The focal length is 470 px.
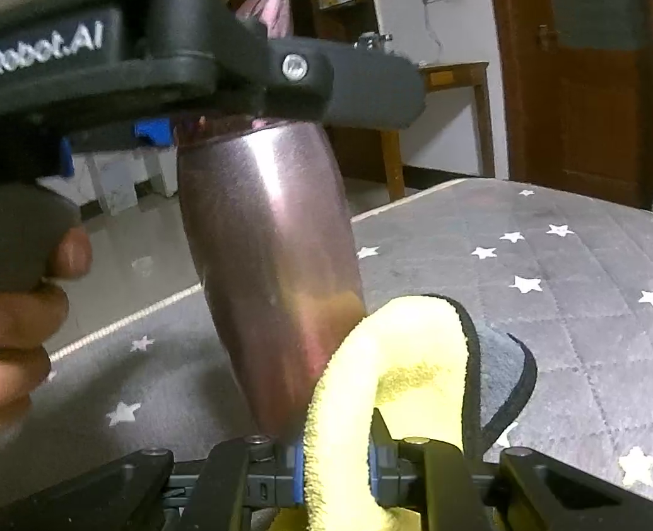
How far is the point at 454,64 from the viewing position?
228.2cm

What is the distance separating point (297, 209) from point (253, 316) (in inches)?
1.41

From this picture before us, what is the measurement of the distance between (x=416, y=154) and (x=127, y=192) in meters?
2.87

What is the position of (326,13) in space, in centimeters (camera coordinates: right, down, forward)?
(-0.5, -205.9, 349.5)

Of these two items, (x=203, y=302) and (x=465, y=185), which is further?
(x=465, y=185)

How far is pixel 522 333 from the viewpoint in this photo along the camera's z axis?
29.1cm

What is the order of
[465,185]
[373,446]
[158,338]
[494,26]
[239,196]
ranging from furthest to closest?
[494,26] → [465,185] → [158,338] → [239,196] → [373,446]

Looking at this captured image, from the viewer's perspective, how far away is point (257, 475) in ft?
0.29

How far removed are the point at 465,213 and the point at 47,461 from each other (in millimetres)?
469

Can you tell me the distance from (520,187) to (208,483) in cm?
59.4

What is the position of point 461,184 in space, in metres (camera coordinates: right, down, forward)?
(0.182, -0.112, 0.624)

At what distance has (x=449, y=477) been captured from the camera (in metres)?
0.08

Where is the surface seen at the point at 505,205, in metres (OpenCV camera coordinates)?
(0.206, -0.073, 0.526)

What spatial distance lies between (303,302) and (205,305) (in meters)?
0.28

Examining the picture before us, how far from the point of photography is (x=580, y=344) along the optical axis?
10.56 inches

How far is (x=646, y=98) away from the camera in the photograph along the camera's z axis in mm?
1990

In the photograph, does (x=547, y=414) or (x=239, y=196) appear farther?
(x=547, y=414)

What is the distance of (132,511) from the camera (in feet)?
0.21

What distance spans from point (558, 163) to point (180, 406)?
2865 millimetres

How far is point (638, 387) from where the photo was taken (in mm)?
219

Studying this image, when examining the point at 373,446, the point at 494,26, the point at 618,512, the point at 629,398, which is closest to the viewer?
the point at 618,512

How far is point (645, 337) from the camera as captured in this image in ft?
0.85

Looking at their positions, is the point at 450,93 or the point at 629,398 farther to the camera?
the point at 450,93
